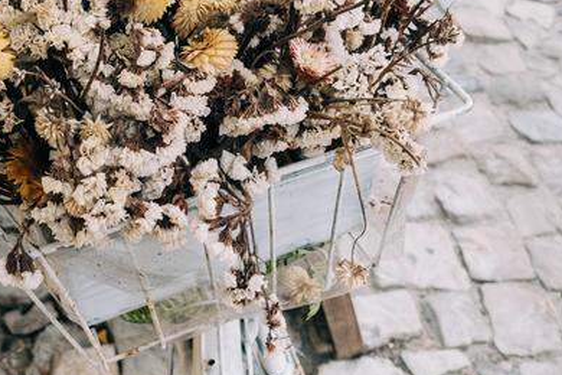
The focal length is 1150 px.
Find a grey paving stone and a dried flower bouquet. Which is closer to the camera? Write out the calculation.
Grey paving stone: pixel (424, 261), depth ~ 141.3 cm
Dried flower bouquet: pixel (169, 49), depth ~ 71.6 cm
Comparison: 71.6 < 141.3
Closer to the camera: dried flower bouquet
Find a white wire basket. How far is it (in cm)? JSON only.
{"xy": [193, 274], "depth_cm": 84.2}
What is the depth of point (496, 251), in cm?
142.7
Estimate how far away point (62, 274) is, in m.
0.798
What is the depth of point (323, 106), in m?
0.755
